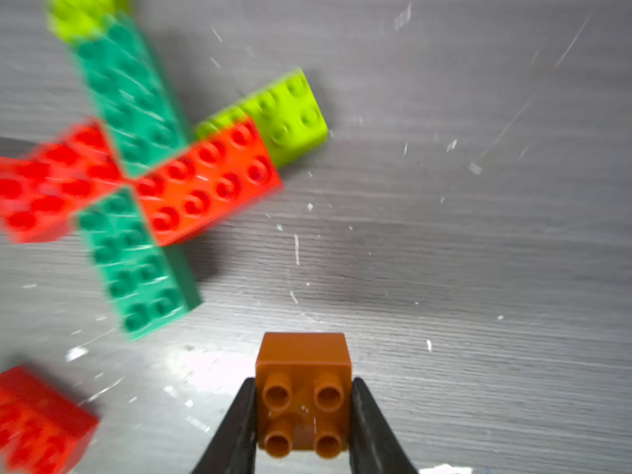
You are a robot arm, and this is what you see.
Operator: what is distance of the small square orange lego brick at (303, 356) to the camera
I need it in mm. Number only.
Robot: 83
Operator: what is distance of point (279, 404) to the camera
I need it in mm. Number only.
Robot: 78
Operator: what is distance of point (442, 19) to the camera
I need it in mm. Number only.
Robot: 148
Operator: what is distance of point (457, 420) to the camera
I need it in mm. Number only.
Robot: 155
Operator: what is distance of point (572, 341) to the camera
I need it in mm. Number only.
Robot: 151
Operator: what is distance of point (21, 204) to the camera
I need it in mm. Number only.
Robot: 123
